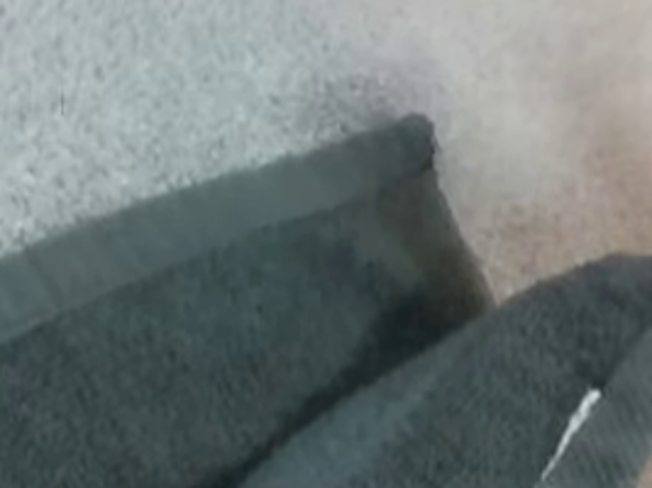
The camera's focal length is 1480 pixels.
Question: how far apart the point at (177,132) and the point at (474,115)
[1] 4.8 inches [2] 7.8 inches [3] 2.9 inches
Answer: [1]

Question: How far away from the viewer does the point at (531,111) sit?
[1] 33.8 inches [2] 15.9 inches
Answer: [2]

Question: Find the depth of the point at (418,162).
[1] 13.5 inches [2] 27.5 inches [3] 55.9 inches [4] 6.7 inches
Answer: [1]

